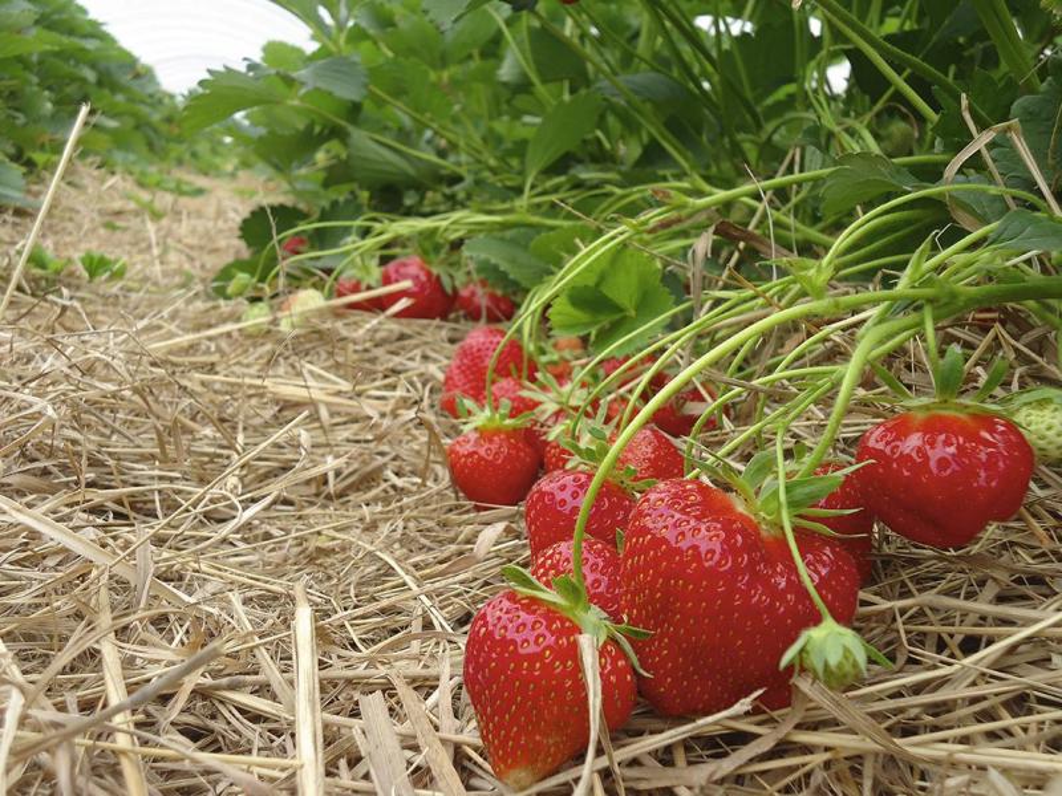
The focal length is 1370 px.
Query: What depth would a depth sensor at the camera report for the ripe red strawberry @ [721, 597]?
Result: 11.3 inches.
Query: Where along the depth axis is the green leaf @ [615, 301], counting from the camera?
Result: 17.8 inches.
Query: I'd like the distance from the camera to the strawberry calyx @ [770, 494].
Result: 11.7 inches.
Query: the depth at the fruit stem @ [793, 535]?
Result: 11.2 inches.
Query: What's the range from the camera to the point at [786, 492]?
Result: 11.6 inches.
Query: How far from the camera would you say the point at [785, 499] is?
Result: 11.4 inches.
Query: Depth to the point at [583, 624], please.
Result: 11.7 inches.
